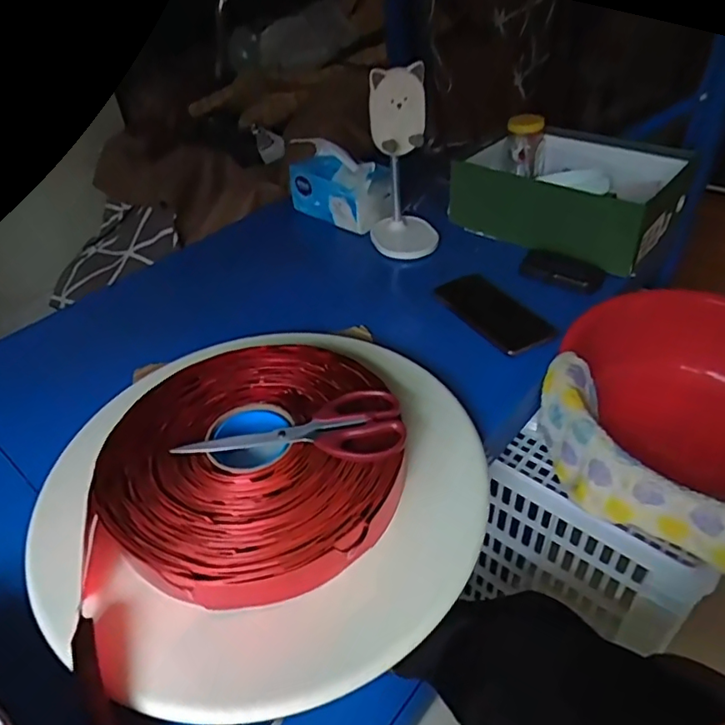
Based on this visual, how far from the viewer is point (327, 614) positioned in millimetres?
423

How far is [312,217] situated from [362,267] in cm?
20.8

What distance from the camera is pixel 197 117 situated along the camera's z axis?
1.485 metres

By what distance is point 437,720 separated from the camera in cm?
90.8

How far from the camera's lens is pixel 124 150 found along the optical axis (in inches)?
56.56

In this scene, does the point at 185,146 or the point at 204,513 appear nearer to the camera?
the point at 204,513

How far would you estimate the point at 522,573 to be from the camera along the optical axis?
0.781 meters

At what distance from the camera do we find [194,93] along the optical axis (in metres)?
1.476

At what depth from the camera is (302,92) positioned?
4.086 feet

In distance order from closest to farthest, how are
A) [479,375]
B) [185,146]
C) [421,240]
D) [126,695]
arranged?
[126,695]
[479,375]
[421,240]
[185,146]

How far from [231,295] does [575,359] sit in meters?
0.615

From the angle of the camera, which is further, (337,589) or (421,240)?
(421,240)

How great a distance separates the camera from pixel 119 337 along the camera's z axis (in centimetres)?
103.2

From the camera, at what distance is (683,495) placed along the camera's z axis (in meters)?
0.509

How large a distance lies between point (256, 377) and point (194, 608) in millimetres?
227

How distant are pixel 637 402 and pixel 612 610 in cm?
26.1

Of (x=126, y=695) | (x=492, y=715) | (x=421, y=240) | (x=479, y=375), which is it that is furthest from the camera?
(x=421, y=240)

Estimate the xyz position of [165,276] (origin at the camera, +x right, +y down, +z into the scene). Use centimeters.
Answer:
(-42.7, -18.7, 121.7)

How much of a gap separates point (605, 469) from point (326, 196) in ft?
2.032

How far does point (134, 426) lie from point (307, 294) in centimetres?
42.2

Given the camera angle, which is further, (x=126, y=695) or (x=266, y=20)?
(x=266, y=20)

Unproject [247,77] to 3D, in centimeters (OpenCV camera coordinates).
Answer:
(-29.1, -72.2, 142.4)

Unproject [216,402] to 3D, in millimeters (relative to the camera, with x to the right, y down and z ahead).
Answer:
(-143, 39, 548)
